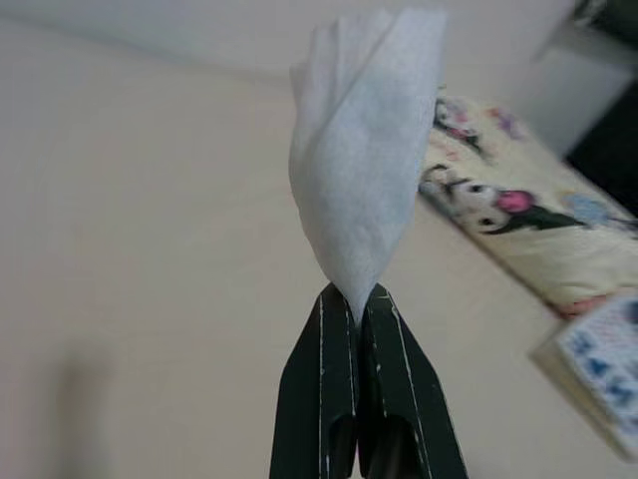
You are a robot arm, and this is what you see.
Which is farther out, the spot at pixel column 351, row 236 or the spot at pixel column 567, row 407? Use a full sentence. Of the spot at pixel column 351, row 236 and the spot at pixel column 567, row 407, the camera is farther from the spot at pixel column 567, row 407.
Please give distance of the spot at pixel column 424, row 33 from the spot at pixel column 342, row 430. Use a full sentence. The estimated distance from the spot at pixel column 342, row 430 to the spot at pixel column 424, row 33 is 79 millimetres.
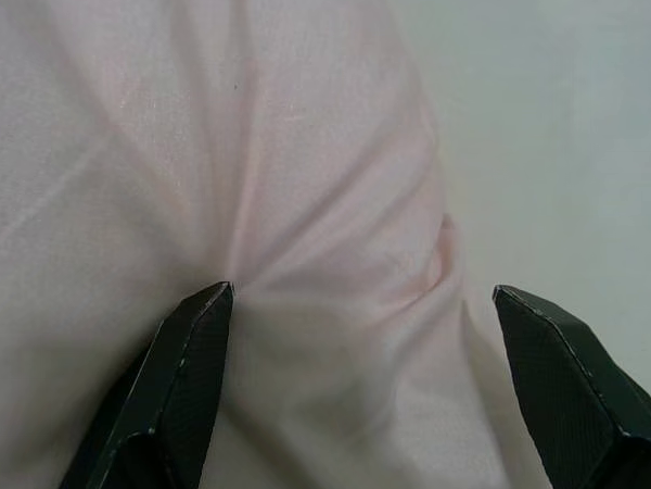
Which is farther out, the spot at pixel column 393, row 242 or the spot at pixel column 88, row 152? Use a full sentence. Of the spot at pixel column 393, row 242 and the spot at pixel column 88, row 152, the camera is farther from the spot at pixel column 393, row 242.
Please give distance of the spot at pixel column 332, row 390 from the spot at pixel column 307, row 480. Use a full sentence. The estimated distance from the spot at pixel column 307, row 480 to the spot at pixel column 332, row 390 is 19 millimetres.
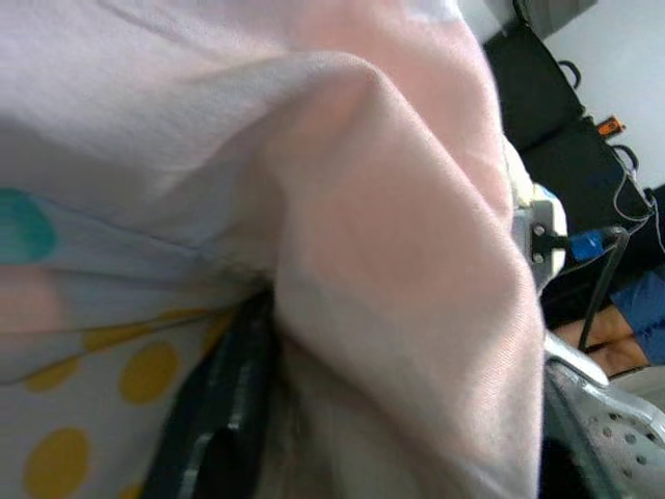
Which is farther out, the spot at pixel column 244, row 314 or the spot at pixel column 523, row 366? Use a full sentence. Of the spot at pixel column 244, row 314 and the spot at pixel column 523, row 366, the camera is farther from the spot at pixel column 244, row 314.
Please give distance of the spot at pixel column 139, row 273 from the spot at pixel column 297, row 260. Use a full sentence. The estimated distance from the spot at pixel column 297, row 260 to the spot at pixel column 139, row 273 is 33 millimetres.
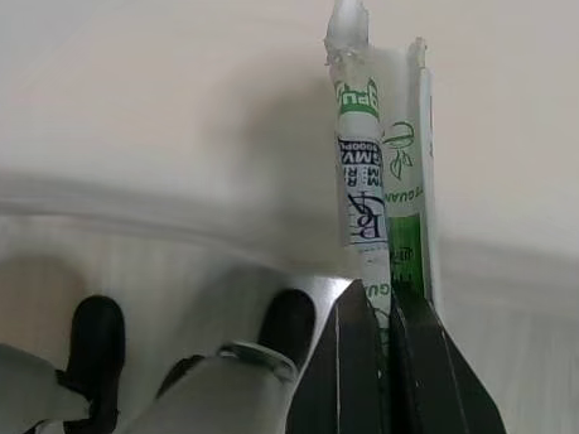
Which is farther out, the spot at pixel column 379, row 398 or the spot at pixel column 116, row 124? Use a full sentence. Of the spot at pixel column 379, row 398 and the spot at pixel column 116, row 124, the camera is farther from the spot at pixel column 116, row 124.
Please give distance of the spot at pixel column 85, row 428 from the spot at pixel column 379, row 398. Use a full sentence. The estimated distance from the spot at pixel column 379, row 398 to the spot at pixel column 85, row 428 is 716 millimetres.
